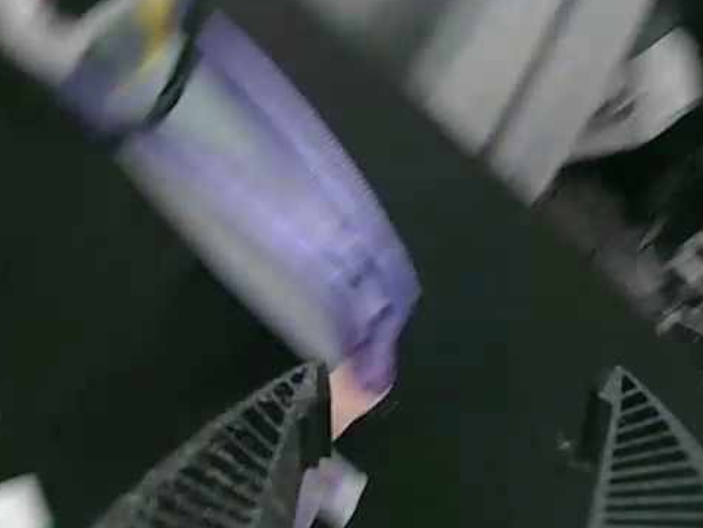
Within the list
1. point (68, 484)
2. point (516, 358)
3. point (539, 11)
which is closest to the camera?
point (68, 484)

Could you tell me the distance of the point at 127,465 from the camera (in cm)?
28.4

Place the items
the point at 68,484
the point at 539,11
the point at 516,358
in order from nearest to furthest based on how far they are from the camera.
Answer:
the point at 68,484 < the point at 516,358 < the point at 539,11

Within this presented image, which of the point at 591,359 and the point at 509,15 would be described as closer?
the point at 591,359

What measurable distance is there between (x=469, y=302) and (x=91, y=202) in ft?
0.69

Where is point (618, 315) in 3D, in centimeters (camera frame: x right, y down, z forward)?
(17.8, 3.4, 43.0)

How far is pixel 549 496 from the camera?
347 millimetres

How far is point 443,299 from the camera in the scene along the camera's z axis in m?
0.38

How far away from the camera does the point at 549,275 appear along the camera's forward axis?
1.389ft

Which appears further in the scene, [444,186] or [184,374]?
[444,186]

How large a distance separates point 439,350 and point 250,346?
10.5cm

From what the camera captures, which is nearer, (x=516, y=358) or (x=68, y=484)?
(x=68, y=484)

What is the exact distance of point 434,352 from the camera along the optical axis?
36.5cm

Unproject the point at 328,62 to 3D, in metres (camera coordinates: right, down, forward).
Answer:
(-0.015, -0.133, 0.444)

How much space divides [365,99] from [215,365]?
0.21 meters

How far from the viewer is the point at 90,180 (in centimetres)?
34.0

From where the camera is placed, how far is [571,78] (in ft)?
2.19

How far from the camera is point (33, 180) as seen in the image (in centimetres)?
32.9

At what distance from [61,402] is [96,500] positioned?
44 millimetres

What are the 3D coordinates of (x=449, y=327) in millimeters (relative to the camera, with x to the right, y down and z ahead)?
(56, 36, 376)

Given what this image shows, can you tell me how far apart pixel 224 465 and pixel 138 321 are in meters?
0.23

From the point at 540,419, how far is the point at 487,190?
0.16 metres

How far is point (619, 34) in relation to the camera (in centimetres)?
64.3
